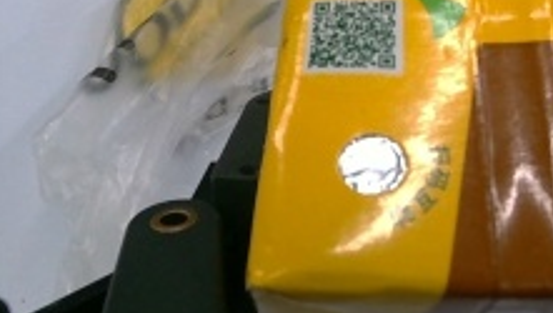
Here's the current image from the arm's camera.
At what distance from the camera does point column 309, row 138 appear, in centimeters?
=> about 6.6 cm
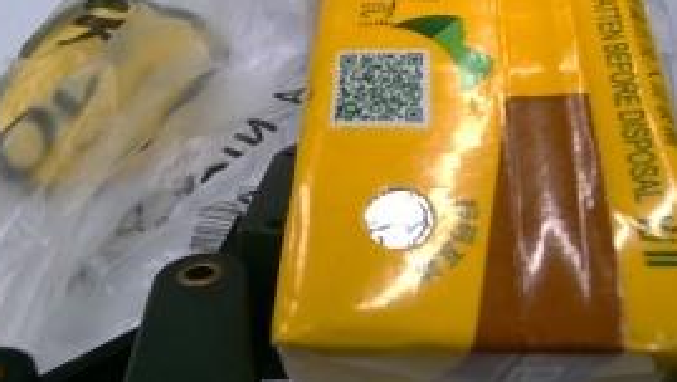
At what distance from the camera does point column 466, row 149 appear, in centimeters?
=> about 6.8 cm
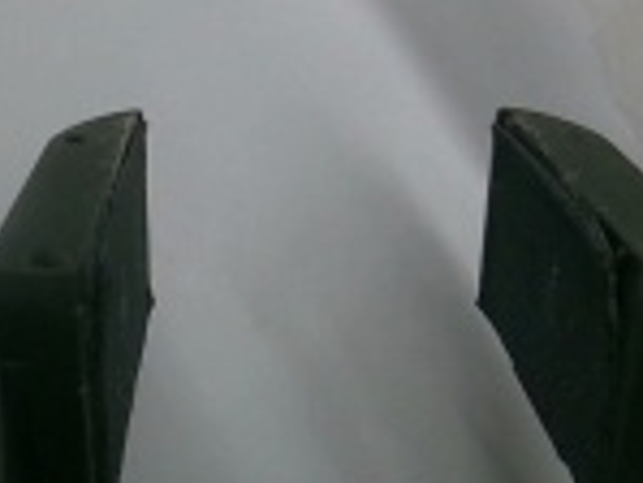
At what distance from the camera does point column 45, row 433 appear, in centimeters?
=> about 7.5 cm
